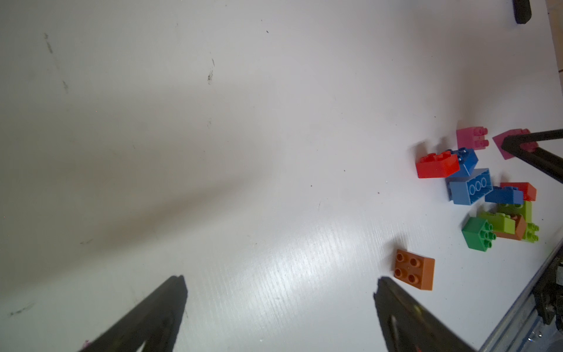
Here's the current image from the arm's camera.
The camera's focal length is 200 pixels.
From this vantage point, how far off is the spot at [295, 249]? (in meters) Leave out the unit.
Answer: 0.185
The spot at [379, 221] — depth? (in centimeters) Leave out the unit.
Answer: 22.7
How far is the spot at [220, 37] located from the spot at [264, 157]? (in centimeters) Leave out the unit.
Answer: 10.2
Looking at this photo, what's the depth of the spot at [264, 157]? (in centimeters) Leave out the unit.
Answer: 17.7
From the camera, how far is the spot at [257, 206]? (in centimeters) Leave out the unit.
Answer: 17.3
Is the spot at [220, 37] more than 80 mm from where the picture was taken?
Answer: yes
